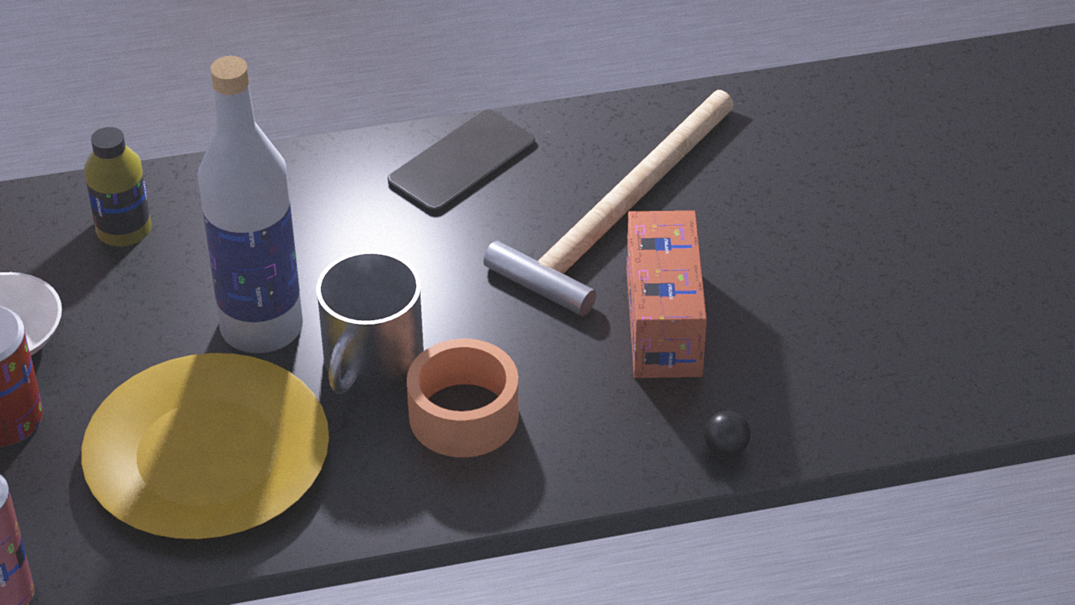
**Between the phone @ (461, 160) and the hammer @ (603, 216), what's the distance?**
0.17m

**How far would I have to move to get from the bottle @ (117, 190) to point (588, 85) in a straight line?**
1.61m

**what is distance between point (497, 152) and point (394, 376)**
0.32m

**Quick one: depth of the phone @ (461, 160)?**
2.22m

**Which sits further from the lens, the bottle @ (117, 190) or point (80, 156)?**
point (80, 156)

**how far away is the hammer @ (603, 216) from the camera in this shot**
2.15m

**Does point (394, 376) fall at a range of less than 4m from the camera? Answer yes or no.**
yes

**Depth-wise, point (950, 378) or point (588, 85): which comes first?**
point (950, 378)

